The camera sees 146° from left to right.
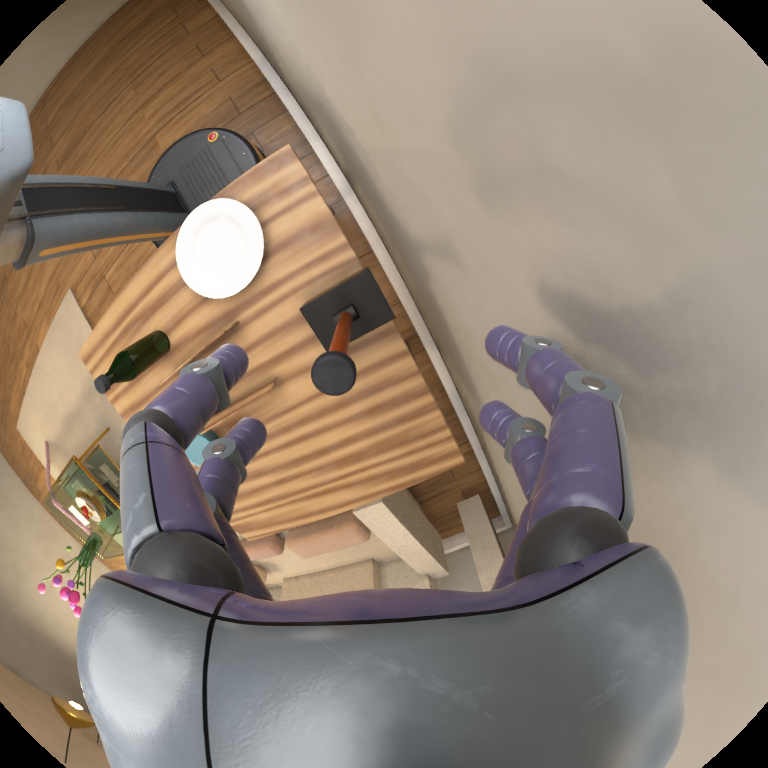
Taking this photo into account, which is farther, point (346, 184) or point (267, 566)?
point (267, 566)

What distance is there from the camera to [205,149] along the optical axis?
30.74 inches

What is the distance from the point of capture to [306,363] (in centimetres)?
60.9

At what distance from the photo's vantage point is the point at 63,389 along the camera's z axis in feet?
4.671

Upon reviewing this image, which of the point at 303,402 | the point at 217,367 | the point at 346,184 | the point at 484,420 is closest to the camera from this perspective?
the point at 217,367

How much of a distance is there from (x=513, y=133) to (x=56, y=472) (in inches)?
171.05

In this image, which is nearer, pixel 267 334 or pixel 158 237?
pixel 267 334

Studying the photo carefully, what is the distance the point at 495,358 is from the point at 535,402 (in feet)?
0.475

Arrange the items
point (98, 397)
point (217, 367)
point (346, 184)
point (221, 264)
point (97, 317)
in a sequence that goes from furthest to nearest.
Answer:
point (98, 397) > point (97, 317) > point (346, 184) > point (221, 264) > point (217, 367)

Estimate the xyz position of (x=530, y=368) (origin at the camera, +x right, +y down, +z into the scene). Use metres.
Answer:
(0.058, -0.006, 0.110)

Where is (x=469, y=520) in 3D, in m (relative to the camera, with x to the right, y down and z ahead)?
(0.563, 0.899, 1.785)

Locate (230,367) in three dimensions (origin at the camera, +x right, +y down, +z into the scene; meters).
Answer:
(-0.069, -0.007, 0.123)

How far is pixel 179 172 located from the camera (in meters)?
0.805

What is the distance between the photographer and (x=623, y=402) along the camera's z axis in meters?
0.105

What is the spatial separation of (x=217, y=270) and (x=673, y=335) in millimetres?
640

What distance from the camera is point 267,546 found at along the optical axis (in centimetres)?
137.5

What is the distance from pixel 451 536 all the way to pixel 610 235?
2.668 m

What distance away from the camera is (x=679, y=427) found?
6.9 centimetres

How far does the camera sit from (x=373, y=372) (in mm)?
628

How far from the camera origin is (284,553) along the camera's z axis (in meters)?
1.590

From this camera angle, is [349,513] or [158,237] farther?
[349,513]

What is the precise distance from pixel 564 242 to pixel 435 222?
0.207 m

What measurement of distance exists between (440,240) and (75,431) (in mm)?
3108
